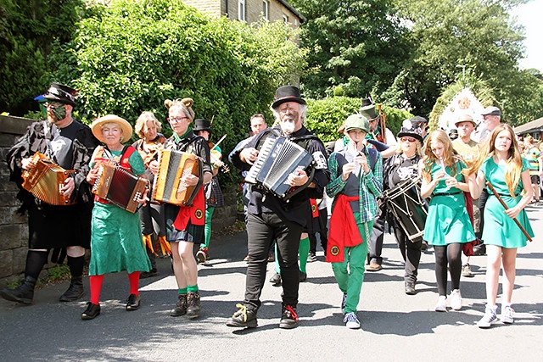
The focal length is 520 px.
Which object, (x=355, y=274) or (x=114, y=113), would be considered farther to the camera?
(x=114, y=113)

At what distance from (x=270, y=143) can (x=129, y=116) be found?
4.13 meters

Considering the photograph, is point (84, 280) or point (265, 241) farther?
point (84, 280)

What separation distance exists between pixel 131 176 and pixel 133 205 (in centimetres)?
29

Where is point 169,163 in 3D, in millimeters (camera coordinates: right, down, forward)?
(-969, -169, 4938)

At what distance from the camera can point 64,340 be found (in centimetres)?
442

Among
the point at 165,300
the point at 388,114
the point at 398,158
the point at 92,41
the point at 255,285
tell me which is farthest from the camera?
the point at 388,114

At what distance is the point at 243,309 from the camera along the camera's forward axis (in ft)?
15.4

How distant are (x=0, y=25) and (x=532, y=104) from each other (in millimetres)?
65958

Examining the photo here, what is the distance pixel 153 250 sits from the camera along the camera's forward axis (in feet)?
23.4

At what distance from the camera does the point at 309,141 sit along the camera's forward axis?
4691mm

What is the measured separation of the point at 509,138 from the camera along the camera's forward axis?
4.99 m

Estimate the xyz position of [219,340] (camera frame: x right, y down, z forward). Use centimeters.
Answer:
(-45, 136, 445)

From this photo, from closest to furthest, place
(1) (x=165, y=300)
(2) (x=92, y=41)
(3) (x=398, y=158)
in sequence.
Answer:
1. (1) (x=165, y=300)
2. (3) (x=398, y=158)
3. (2) (x=92, y=41)

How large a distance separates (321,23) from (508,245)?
38.8 meters

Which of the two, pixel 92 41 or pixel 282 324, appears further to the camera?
pixel 92 41

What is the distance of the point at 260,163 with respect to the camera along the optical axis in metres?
4.48

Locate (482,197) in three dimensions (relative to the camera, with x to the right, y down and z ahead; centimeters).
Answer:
(314, 24, 777)

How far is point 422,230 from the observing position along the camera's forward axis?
624cm

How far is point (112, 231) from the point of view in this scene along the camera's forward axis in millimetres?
5148

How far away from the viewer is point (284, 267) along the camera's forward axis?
186 inches

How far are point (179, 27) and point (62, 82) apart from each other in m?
2.05

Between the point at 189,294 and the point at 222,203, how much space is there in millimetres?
3243
